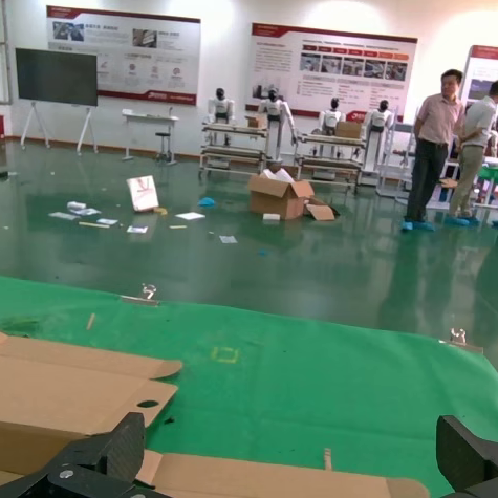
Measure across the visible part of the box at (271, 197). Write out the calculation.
True span ~ 57.3 cm
Endpoints: (250, 195), (303, 201)
Span in the image = sqrt((303 - 250)**2 + (201 - 195)**2) = 53 px
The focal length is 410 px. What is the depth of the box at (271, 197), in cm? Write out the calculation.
Depth = focal length * true span / span in the image = 410 * 57.3 / 53 = 443.3 cm
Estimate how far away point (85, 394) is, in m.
0.477
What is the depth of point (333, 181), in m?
6.124
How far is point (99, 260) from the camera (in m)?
2.952
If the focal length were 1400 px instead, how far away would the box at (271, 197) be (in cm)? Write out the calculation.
Depth = focal length * true span / span in the image = 1400 * 57.3 / 53 = 1513.6 cm
